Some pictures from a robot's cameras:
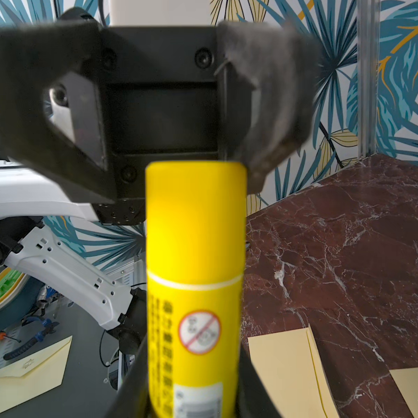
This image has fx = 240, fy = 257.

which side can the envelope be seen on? left
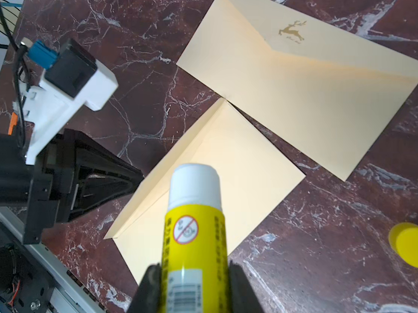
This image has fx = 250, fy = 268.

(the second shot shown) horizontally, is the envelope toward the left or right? right
